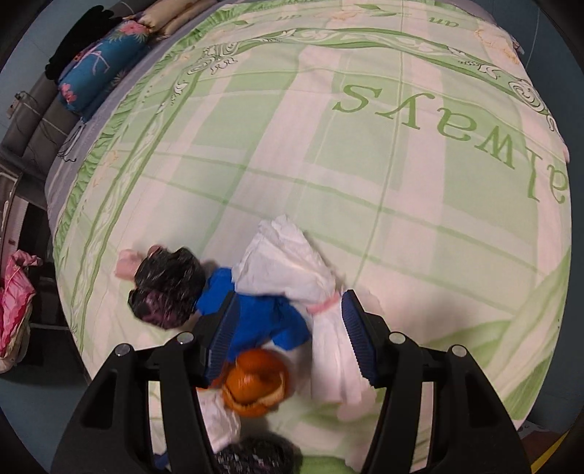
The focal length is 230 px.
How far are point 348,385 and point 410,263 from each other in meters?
0.103

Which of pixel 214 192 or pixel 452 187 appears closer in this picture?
pixel 452 187

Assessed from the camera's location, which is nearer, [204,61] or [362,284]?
[362,284]

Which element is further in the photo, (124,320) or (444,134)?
(124,320)

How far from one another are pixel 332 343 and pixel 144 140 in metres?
0.459

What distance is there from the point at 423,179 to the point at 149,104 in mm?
584

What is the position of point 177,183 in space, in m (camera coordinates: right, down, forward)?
(-0.151, -0.070, 0.264)

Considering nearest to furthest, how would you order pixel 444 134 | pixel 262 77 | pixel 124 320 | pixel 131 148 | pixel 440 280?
pixel 440 280 < pixel 444 134 < pixel 124 320 < pixel 262 77 < pixel 131 148

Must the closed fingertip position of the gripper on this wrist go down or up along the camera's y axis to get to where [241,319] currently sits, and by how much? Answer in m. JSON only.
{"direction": "down", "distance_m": 0.024}

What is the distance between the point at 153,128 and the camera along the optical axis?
1.124 feet

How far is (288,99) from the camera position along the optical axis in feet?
0.797

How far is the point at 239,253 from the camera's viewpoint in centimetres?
20.5

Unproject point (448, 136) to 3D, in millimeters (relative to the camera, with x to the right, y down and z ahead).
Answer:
(158, -102, 168)

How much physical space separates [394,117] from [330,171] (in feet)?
0.314

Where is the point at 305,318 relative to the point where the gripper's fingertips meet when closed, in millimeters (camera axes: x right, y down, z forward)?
(10, 29, 41)

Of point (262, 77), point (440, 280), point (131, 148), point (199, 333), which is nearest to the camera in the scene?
point (199, 333)

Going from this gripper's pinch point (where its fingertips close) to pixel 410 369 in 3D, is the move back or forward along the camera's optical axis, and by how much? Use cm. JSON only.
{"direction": "back", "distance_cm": 7.1}

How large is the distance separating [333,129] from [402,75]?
132 mm

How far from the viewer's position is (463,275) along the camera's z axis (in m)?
0.139

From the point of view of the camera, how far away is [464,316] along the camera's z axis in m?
0.130

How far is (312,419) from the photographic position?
139mm

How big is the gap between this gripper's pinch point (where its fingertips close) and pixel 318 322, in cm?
3.5

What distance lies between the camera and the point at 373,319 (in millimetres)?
91

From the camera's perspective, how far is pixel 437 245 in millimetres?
153

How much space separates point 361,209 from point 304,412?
7.06 inches

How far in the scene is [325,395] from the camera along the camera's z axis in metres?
0.130

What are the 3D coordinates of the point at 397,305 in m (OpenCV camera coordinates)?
(0.081, 0.053, 0.153)
